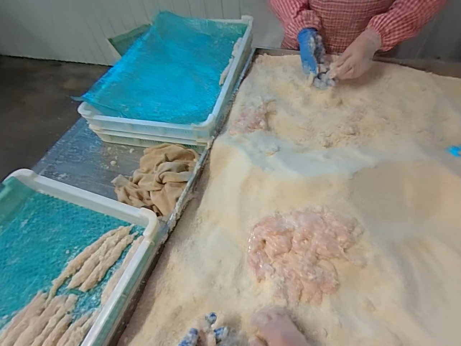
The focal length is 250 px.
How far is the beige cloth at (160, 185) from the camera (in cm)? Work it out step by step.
Edges: (169, 143), (135, 207)
Actual size ≈ 18.3 cm
Size in the image = √((169 - 135)² + (207 - 143)²) = 72 px
Depth = focal length · actual size / size in the image = 250 · 18.3 / 72 = 63.5 cm
